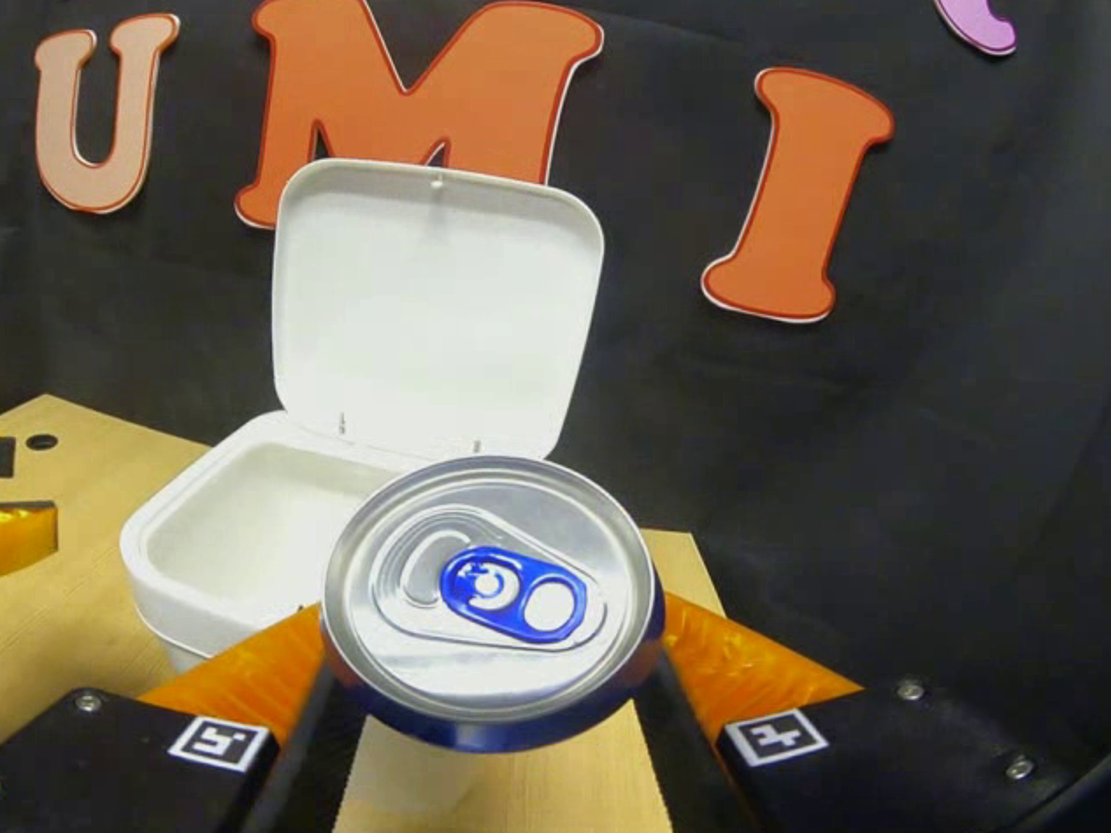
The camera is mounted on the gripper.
> Do you know how wide the lid at (x=434, y=260) is? Round it.
Somewhere near 18 cm.
> Which is more close to camera, the lid at (x=434, y=260) or the can at (x=488, y=588)?
the can
> Determine the distance from the can at (x=488, y=588) to the lid at (x=434, y=260). Round it.
About 23 cm.
